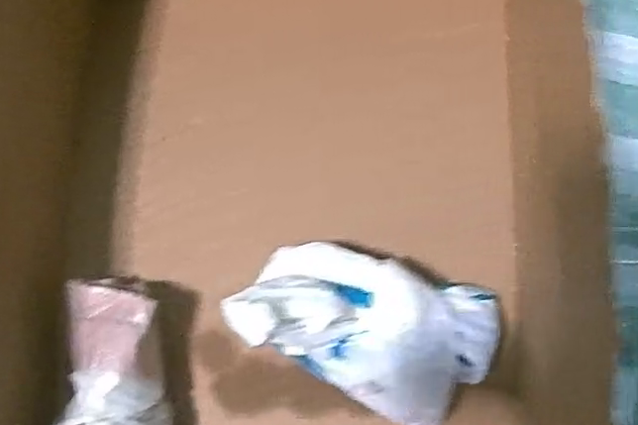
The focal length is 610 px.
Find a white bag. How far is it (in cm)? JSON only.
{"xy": [361, 323], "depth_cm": 22.8}
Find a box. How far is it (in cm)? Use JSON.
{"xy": [217, 51], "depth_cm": 28.1}
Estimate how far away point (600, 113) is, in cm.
15.8
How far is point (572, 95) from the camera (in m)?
0.18
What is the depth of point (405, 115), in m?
0.27
